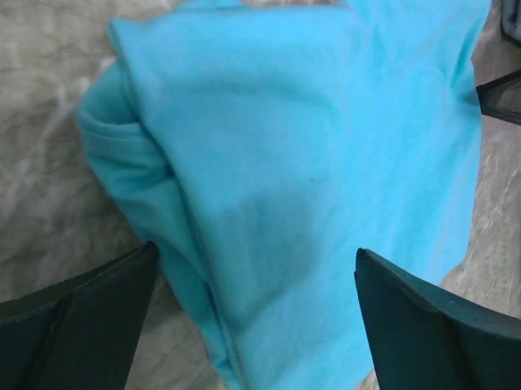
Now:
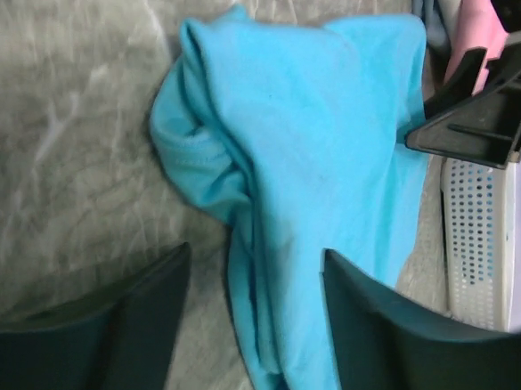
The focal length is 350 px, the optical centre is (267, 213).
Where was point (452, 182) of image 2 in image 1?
out of view
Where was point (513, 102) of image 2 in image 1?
out of view
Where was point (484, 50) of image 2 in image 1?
out of view
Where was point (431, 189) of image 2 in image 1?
[510, 209]
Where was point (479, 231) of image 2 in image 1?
out of view
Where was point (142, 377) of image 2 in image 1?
on the gripper
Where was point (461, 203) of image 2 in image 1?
out of view
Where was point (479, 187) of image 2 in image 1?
out of view
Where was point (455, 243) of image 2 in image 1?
out of view
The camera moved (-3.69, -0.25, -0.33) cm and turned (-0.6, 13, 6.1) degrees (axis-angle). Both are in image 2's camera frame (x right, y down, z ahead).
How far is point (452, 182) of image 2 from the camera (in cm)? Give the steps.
In image 1: out of view, so can't triangulate
Depth by eye ≈ 52.6 cm
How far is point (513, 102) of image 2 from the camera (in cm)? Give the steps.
In image 1: out of view, so can't triangulate
Depth by eye ≈ 26.7 cm
